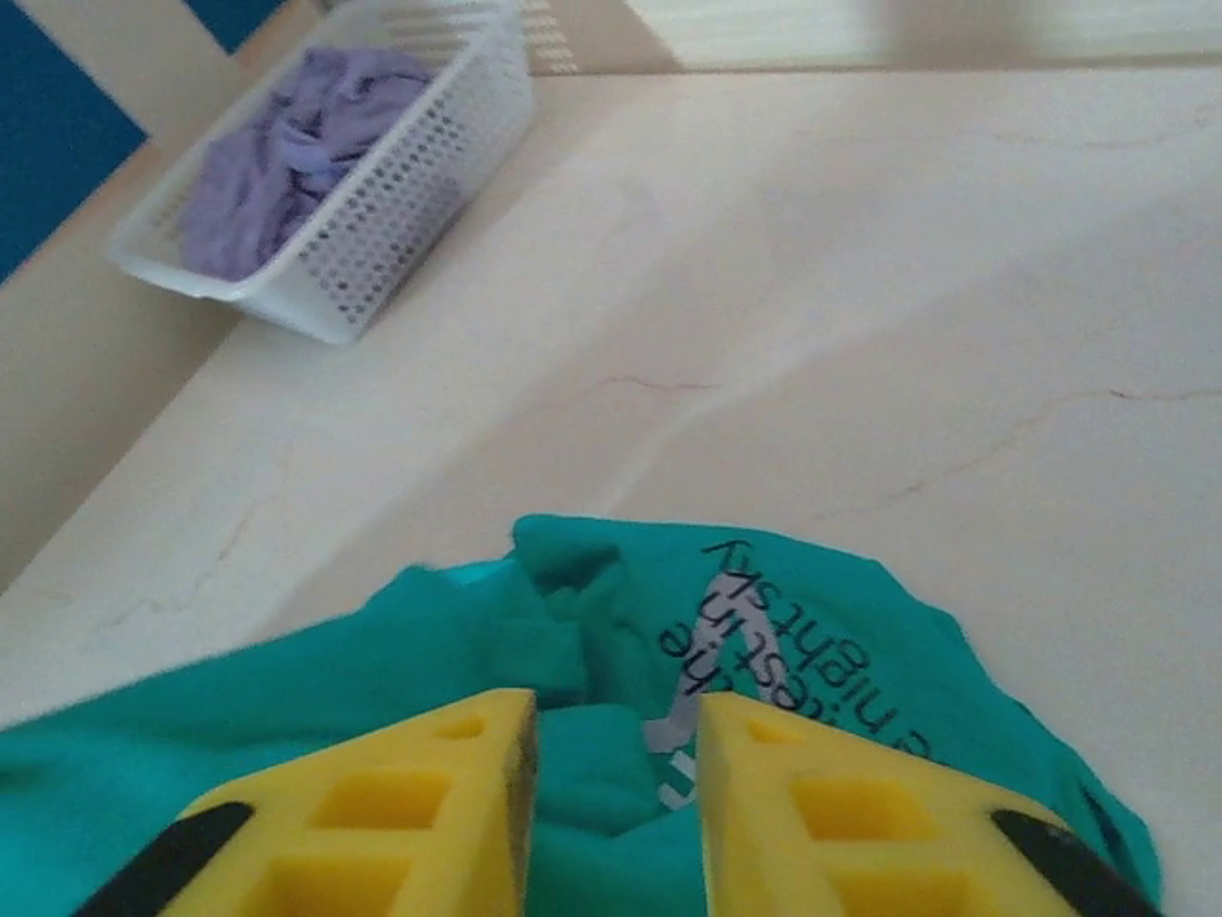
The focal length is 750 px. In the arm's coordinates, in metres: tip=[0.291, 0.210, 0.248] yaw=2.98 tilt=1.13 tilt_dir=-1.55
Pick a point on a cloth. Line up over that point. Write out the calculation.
Cloth: at (600, 616)
Where the gripper would land: (848, 903)
Gap right in the picture: about -0.075 m
Gap up in the picture: about 0.100 m
Picture right, in the arm's axes = (cos(yaw), sin(yaw)) = (cos(2.98), sin(2.98)) = (-0.987, 0.161)
Picture up, in the arm's axes = (-sin(yaw), cos(yaw)) = (-0.161, -0.987)
Move = gap right * picture right + gap up * picture up = -0.075 * (-0.987, 0.161) + 0.100 * (-0.161, -0.987) = (0.058, -0.111) m
New position = tip + move = (0.291, 0.210) + (0.058, -0.111) = (0.349, 0.099) m
Distance to move = sqrt(0.058^2 + (-0.111)^2) = 0.125 m
Lined up before moving (within 0.02 m)? 0.125 >= 0.02, so no
